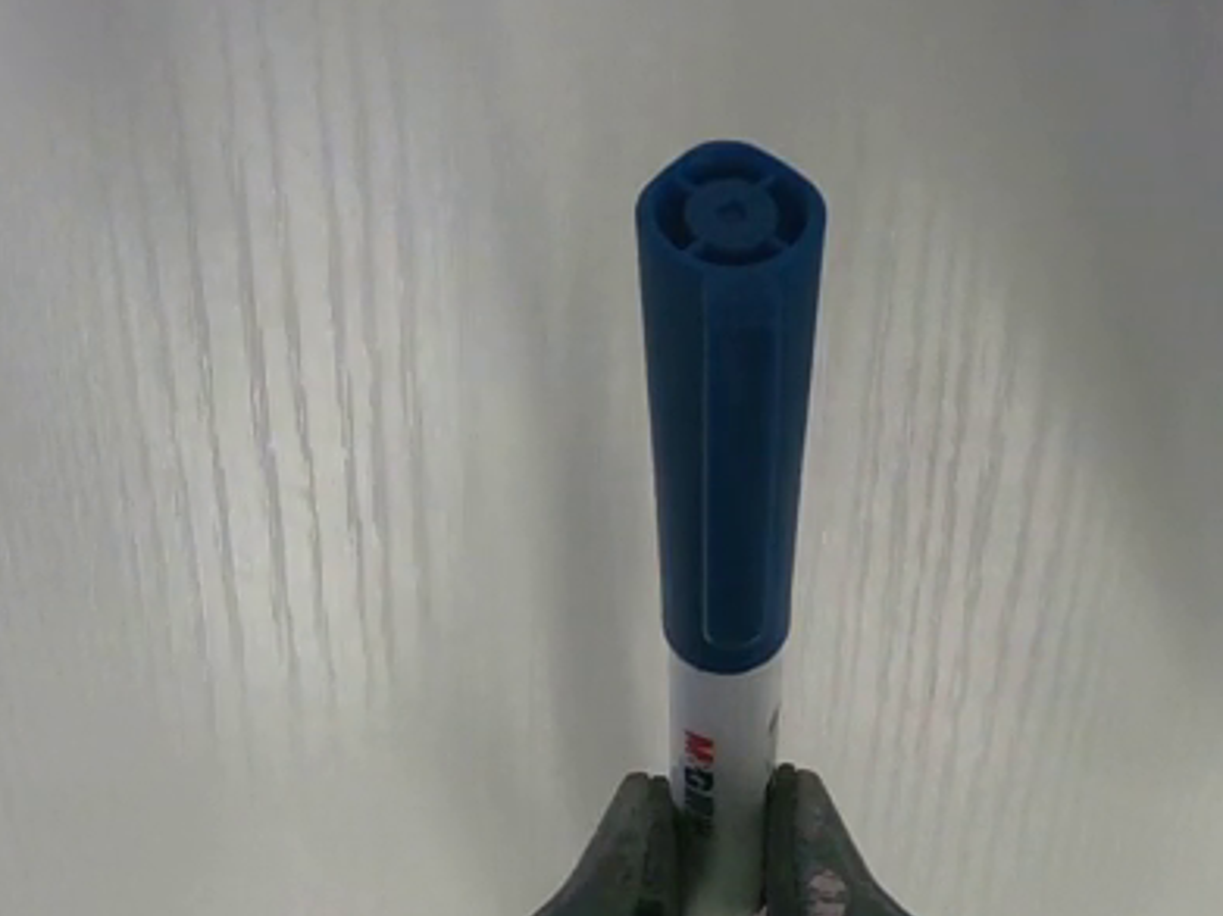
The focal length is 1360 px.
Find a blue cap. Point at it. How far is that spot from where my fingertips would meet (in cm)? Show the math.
Where the fingertips would meet: at (726, 805), depth ≈ 14.9 cm
Blue cap: at (727, 207), depth ≈ 8.7 cm
Ahead = object depth - fingertip depth = 8.7 - 14.9 = -6.2 cm
Right of the fingertips ≈ 0.1 cm
Down from the fingertips ≈ -4.6 cm
Distance = sqrt(ahead^2 + right^2 + down^2) = sqrt((-6.2)^2 + 0.1^2 + (-4.6)^2) = 7.7 cm
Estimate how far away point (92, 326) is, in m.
0.165
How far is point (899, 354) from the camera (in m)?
0.179
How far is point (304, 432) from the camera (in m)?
0.174
